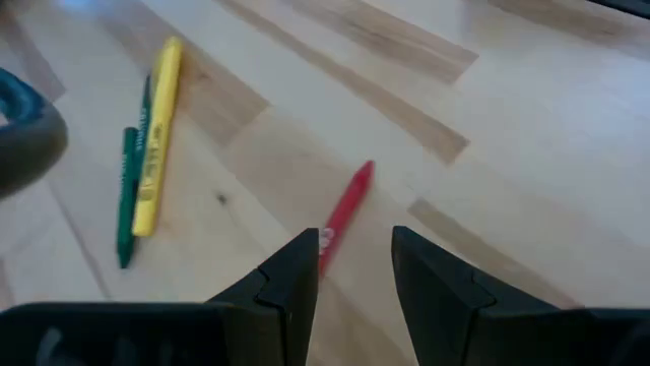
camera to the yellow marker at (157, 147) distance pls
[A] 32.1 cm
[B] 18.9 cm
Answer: B
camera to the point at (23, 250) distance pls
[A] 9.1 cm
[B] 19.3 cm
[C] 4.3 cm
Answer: B
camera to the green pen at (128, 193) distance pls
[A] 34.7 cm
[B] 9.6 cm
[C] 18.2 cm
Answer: C
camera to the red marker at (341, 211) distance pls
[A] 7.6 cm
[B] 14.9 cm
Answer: B
